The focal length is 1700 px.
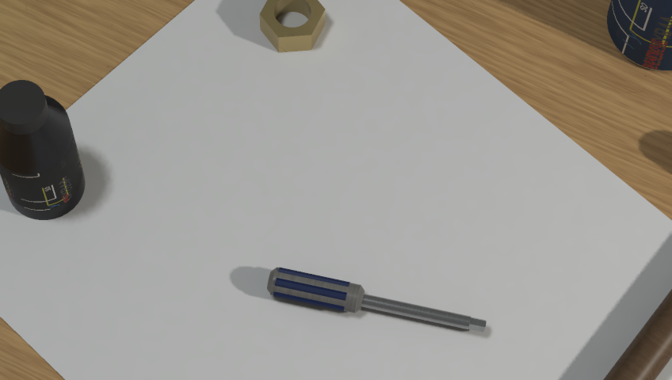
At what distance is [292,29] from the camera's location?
113.3 cm

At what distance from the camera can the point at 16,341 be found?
1.056 metres

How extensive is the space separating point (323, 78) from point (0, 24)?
22.4 centimetres

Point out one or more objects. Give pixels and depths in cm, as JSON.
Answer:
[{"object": "screwdriver", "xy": [356, 298], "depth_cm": 105.2}]

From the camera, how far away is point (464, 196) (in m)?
1.104

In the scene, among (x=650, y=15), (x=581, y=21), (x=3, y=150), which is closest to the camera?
(x=3, y=150)

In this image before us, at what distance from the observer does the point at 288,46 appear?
114.2cm

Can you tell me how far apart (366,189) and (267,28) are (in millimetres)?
132

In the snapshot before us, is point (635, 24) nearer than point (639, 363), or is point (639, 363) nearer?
point (639, 363)

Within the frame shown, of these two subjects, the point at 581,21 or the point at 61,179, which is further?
the point at 581,21

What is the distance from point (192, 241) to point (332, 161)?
10.7cm

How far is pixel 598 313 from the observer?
42.14 inches

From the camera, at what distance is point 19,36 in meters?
1.152

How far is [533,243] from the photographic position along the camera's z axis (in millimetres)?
1091

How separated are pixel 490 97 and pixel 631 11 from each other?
0.110 m

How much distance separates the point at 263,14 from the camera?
113.8 centimetres

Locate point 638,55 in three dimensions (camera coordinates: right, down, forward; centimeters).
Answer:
(20.3, -9.0, 113.6)

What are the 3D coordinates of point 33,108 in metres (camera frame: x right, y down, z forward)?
(-0.178, -0.048, 1.000)
